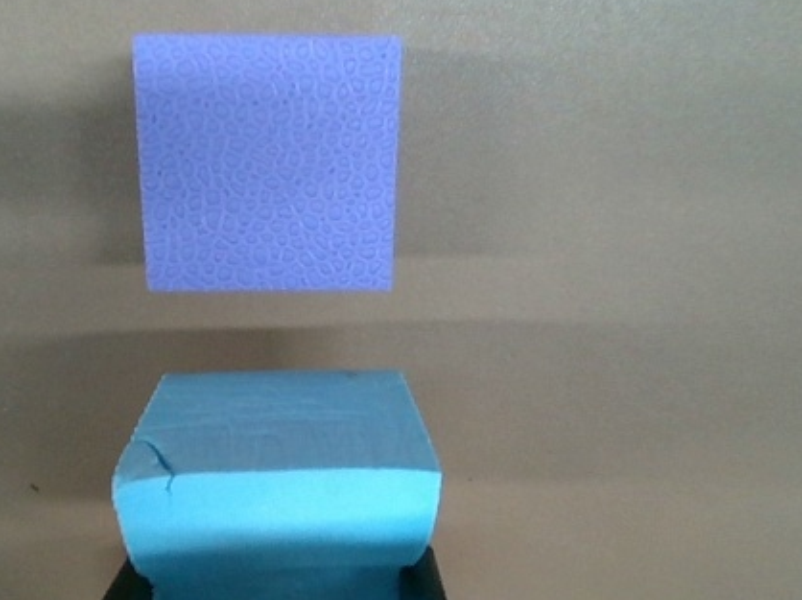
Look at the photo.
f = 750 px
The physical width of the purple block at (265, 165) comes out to 6 centimetres.
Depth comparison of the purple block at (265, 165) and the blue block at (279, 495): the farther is the purple block.
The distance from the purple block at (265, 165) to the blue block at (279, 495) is 7 centimetres.
